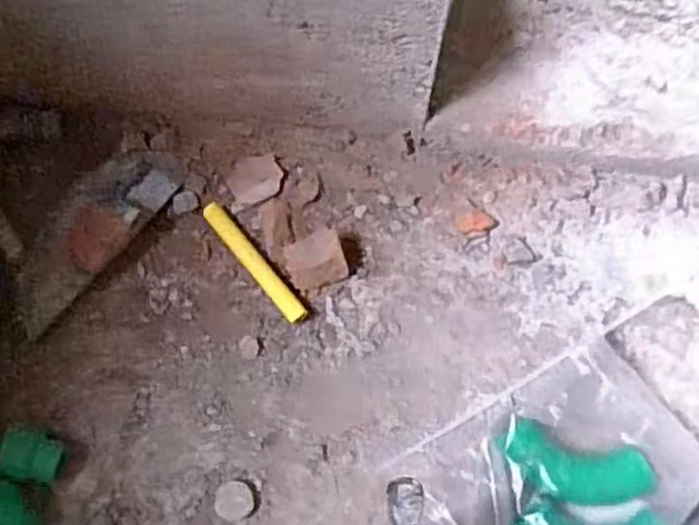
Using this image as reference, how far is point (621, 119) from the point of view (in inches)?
24.04

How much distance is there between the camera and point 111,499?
1.800 feet

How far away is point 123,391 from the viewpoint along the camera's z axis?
1.899 ft

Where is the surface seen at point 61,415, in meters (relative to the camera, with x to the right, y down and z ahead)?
(-0.234, 0.123, 0.562)

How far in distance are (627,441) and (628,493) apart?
0.123ft

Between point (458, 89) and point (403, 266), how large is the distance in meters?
0.141

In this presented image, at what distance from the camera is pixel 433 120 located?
60.9cm

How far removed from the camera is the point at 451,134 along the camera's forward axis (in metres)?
0.611

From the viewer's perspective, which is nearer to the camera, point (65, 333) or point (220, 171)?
point (65, 333)

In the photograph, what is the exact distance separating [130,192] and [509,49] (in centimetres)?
32.0

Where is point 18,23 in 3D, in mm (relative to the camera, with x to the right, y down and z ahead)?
(-258, -184, 574)

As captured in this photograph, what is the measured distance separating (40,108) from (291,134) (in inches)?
8.10

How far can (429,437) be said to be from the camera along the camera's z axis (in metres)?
0.582

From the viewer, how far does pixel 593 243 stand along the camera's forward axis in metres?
0.628

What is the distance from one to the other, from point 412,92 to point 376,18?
0.076 meters

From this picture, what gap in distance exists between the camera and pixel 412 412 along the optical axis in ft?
1.929

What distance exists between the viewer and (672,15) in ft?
2.083

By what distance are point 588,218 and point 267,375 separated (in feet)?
0.935

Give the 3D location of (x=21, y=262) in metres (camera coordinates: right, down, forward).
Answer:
(-0.271, -0.001, 0.584)
